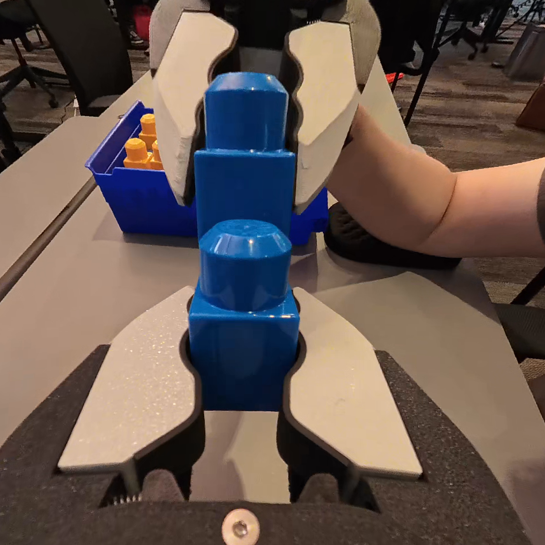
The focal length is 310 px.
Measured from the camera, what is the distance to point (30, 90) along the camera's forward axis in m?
2.717

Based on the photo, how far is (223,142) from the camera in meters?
0.089

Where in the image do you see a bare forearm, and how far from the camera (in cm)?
(437, 204), 38.0 cm

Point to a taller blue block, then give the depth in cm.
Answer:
(244, 179), 9.1 cm

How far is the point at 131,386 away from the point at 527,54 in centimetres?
460.3

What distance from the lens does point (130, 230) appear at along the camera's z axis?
0.436 metres

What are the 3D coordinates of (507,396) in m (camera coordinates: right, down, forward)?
(0.227, 0.125, 0.317)

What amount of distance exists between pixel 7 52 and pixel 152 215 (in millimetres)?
4631

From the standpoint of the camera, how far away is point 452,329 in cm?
37.1

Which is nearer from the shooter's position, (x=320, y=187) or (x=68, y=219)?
(x=320, y=187)

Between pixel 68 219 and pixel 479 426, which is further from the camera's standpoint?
pixel 68 219

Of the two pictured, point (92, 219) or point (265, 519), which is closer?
point (265, 519)

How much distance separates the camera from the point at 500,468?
26.6cm

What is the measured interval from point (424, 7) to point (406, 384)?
2397mm

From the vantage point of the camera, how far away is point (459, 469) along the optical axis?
6.2 centimetres

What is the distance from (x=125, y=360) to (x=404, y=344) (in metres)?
0.329

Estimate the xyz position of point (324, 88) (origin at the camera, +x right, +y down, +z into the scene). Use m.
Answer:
(0.018, -0.068, 0.132)

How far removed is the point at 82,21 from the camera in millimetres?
1137

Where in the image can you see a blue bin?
[137,187]

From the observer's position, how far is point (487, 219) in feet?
1.185
